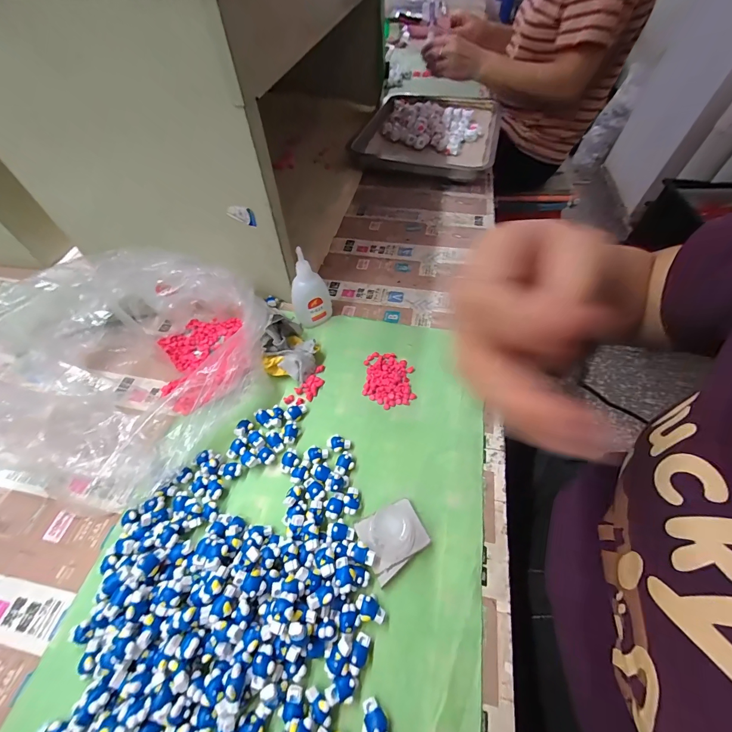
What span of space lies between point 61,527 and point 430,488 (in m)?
0.32

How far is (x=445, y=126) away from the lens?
0.62 m

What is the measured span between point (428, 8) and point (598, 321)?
141.6 cm

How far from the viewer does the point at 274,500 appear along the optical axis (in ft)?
0.95

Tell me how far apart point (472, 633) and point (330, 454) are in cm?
16.9

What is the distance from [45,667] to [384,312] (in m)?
0.41

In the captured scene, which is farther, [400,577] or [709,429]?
[400,577]

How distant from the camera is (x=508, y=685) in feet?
0.72

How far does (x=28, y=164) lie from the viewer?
360 mm

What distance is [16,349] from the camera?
38.9 cm

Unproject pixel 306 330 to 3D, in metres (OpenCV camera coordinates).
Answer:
(-0.072, -0.043, 0.402)

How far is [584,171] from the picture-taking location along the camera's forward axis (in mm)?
1328

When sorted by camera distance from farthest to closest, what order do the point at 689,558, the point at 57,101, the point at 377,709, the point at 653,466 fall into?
the point at 57,101
the point at 377,709
the point at 653,466
the point at 689,558

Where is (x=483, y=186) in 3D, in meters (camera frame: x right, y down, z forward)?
(0.195, -0.297, 0.550)

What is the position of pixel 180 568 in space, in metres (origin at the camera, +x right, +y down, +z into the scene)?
(-0.141, 0.154, 0.252)

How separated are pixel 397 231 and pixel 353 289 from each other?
0.13 metres

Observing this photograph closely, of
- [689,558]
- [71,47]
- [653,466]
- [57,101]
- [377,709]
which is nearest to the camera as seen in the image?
[689,558]

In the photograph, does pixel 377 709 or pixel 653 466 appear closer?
pixel 653 466

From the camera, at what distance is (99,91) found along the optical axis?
1.066ft

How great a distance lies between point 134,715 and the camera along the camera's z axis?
7.79 inches

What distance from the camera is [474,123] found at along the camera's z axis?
0.62m

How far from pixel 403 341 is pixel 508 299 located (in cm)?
27.4

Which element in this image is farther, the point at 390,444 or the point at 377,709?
the point at 390,444
